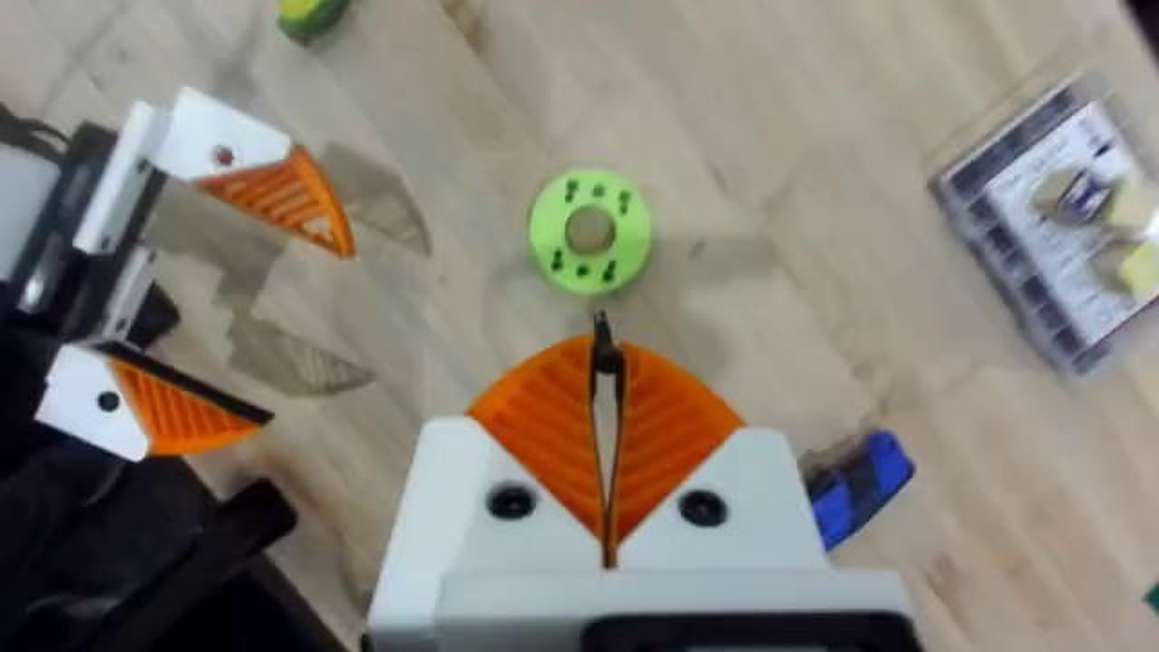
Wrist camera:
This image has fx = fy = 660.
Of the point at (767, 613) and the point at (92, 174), the point at (92, 174) is lower.
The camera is 19.8 inches above the table.
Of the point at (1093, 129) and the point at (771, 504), the point at (771, 504) is higher.
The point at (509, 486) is 16.1 inches above the table.
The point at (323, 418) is 0.0 inches above the table.
